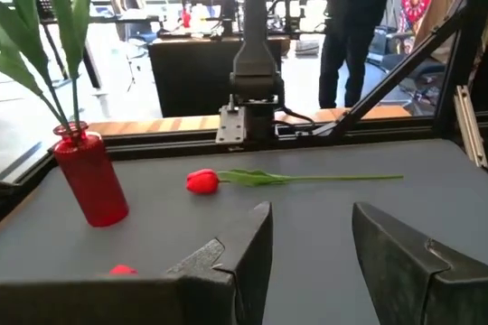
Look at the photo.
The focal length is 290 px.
Distance from the claw tips to the long leaf near (10,27) is estimated at 29.8 cm.
